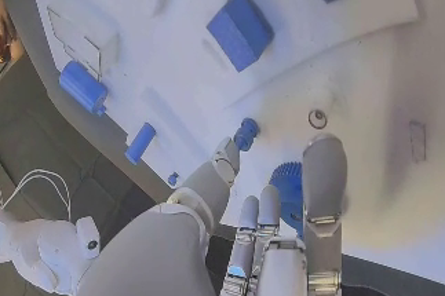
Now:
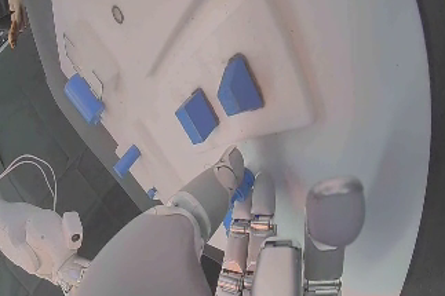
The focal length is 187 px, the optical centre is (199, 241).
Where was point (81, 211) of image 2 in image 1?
[98, 217]
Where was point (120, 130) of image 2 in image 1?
[128, 112]
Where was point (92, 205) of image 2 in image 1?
[111, 211]
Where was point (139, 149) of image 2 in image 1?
[153, 125]
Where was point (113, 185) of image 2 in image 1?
[130, 186]
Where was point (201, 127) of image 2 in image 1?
[252, 39]
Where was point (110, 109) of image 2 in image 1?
[114, 90]
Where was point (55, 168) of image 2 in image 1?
[67, 179]
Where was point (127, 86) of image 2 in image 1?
[129, 45]
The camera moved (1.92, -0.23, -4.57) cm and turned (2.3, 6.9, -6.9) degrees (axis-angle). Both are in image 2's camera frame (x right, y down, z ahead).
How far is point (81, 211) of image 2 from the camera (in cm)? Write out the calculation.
In image 1: (98, 217)
Lens distortion: too large to triangulate
Estimated depth ~ 112.1 cm
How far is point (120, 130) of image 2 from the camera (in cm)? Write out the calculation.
In image 1: (128, 112)
Lens distortion: too large to triangulate
Estimated depth ~ 25.5 cm
